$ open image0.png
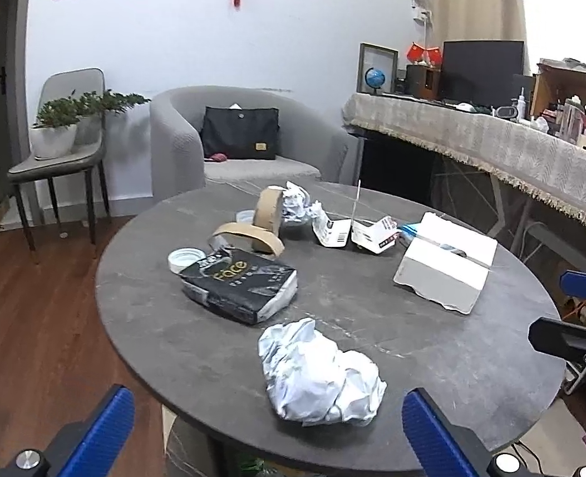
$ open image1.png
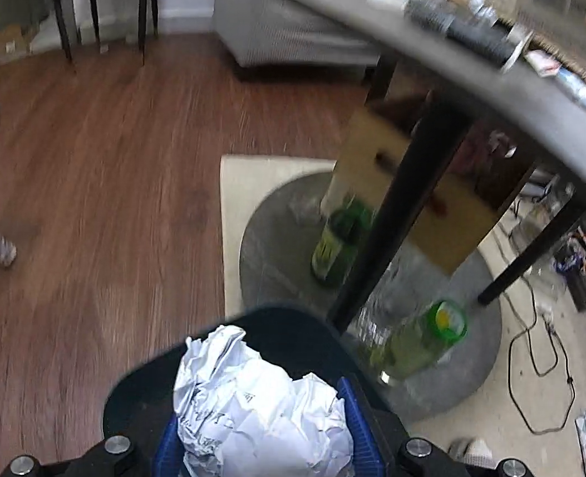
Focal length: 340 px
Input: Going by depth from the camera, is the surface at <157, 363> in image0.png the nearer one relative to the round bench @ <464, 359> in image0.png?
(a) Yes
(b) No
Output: a
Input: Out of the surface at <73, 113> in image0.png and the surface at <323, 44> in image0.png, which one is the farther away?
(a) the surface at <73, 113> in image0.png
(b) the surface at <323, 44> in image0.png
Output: b
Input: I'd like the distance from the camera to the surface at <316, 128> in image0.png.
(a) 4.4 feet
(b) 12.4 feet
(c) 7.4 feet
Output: a
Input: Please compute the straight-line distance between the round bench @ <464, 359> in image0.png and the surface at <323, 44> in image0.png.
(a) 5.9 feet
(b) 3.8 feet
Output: a
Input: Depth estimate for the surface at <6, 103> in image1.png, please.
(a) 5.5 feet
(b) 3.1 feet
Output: b
